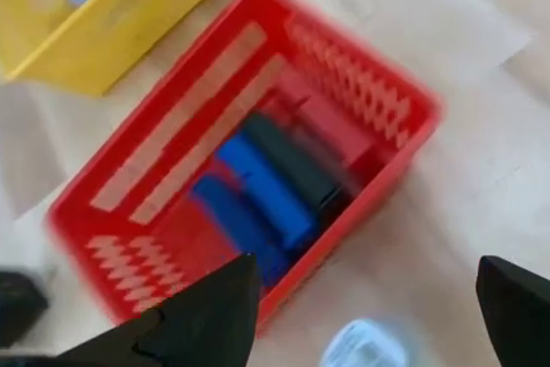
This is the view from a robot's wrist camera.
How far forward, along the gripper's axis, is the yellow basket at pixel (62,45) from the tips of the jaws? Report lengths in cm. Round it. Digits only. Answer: 15
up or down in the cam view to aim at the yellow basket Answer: up
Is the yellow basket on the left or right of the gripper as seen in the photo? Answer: left
